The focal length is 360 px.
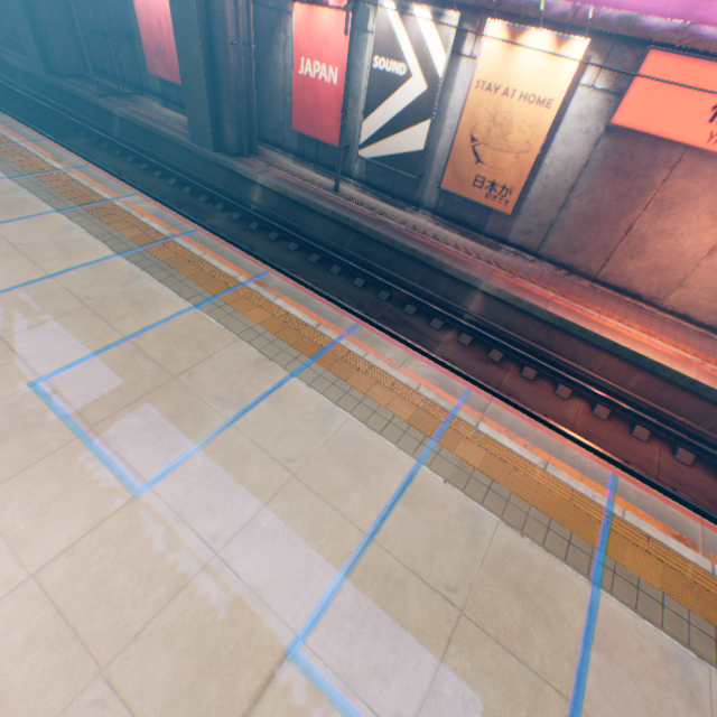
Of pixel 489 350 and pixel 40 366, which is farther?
pixel 489 350

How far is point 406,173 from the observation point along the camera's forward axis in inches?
515

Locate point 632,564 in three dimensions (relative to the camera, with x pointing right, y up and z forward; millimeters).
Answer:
(4286, -3217, 5609)

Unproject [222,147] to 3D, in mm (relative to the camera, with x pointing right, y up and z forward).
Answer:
(-5882, 9126, 15492)

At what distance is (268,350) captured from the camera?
7.68 meters

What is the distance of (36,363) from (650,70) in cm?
1500

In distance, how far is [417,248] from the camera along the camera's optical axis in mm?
12125

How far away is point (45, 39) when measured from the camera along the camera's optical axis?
62.4 ft

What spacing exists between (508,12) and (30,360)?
14070mm

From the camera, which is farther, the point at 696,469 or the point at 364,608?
the point at 696,469

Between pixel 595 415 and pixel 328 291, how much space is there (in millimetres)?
8413

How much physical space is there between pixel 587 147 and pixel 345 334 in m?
9.01

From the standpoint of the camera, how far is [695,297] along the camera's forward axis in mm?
10602

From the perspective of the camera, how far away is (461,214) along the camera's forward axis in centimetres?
1336

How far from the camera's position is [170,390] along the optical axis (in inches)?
258

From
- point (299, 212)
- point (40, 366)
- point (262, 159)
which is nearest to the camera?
point (40, 366)

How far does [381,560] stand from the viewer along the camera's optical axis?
16.6 ft

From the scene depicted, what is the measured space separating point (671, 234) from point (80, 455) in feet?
48.8

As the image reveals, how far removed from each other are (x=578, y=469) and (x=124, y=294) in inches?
403

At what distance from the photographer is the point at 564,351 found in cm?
1073

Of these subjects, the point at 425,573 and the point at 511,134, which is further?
the point at 511,134

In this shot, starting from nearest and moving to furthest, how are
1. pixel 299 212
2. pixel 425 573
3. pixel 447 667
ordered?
pixel 447 667 → pixel 425 573 → pixel 299 212

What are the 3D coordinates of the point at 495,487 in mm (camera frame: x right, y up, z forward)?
(2370, -2235, 6191)
